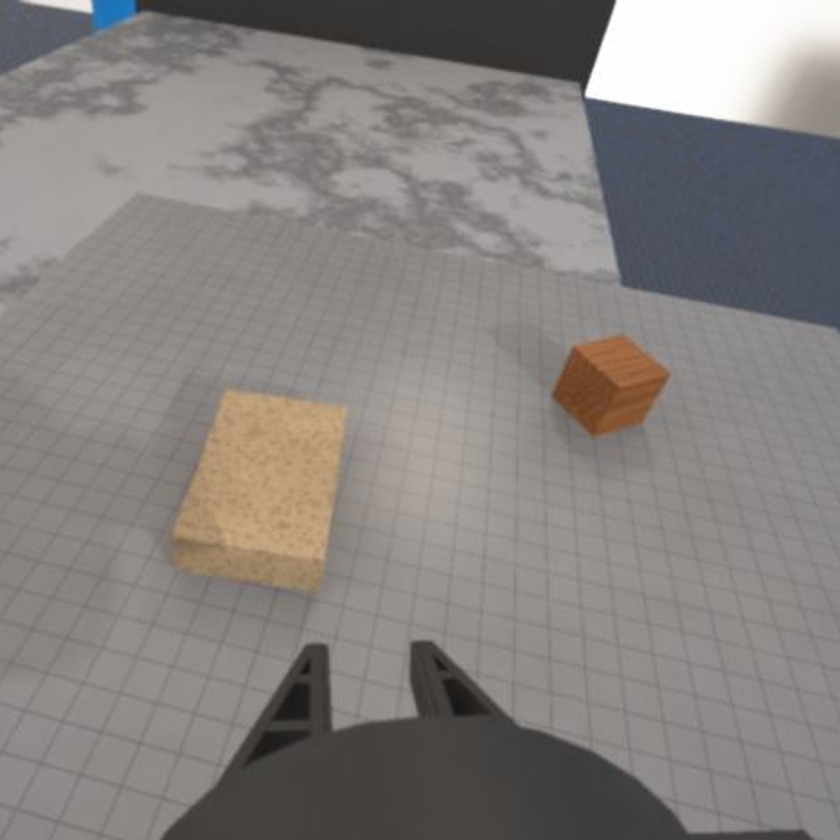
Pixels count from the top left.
Does the box at pixel column 263, row 493 lie on the left-hand or right-hand side of the gripper? Use a full sentence. -> To bring the tool in line with the box at pixel column 263, row 493, nudge it left.
Suppose you drive the end effector forward by 210 millimetres. Would you still come up short of the box at pixel column 263, row 493? (Y/N) -> N
Along the approach axis only, how far from the fingertips to the cube at pixel column 608, row 384? Roughly is fine. Use a full sentence. -> Along the gripper's pointing direction, the cube at pixel column 608, row 384 lies ahead of the fingertips by 151 millimetres.
State the distance between the gripper fingertips and the surface at column 67, row 837. Roughly is fine. Reply in plain English. -> Straight-line range from the fingertips to the surface at column 67, row 837: 96 millimetres.
Tell me the distance from the viewpoint to the surface at column 315, row 331. Roughly is fine. Use a full sentence. -> From the viewpoint of this photo, the surface at column 315, row 331 is 326 millimetres away.
Where do I need to move, side to side and up and down, to be pointing at the cube at pixel column 608, row 384? Roughly is fine. Use a full sentence. -> For the TCP to aim directly at the cube at pixel column 608, row 384, the required in-plane correction is 114 millimetres right and 34 millimetres up.
Move the end effector until it points at the surface at column 315, row 331 — how far in each direction, sideways and vertical? Roughly is fine. Use a full sentence. -> To aim the arm at the surface at column 315, row 331, jog it 9 millimetres left and 52 millimetres up.
